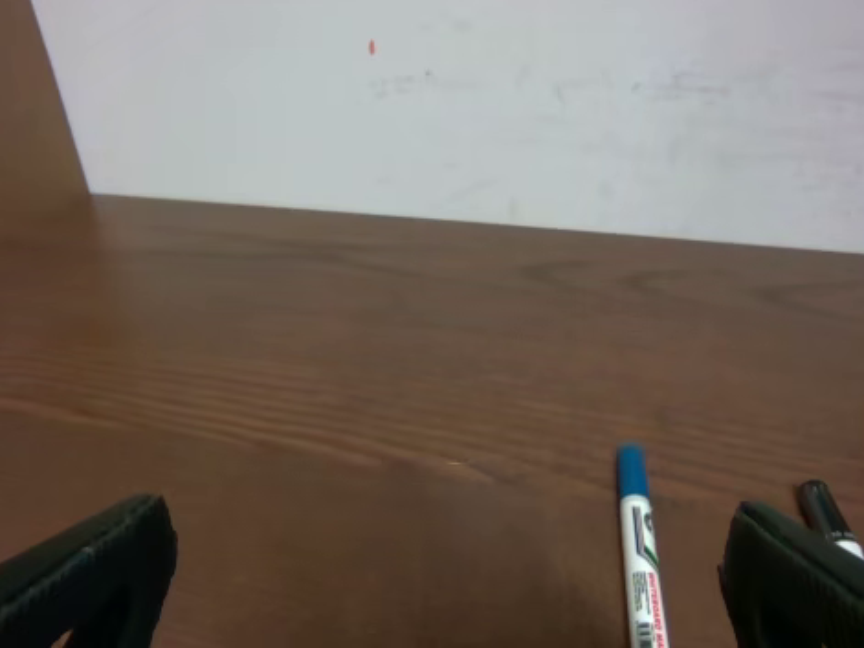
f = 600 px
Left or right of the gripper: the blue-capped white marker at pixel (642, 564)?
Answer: Right
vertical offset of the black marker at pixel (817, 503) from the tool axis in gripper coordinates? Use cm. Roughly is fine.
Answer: 14 cm down
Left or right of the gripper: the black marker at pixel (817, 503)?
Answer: Right
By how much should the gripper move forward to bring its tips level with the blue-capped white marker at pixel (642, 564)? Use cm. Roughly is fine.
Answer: 12 cm
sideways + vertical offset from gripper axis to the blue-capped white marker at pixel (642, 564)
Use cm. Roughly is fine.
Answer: 9 cm to the right / 14 cm down
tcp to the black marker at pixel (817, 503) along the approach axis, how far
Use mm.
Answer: 157 mm
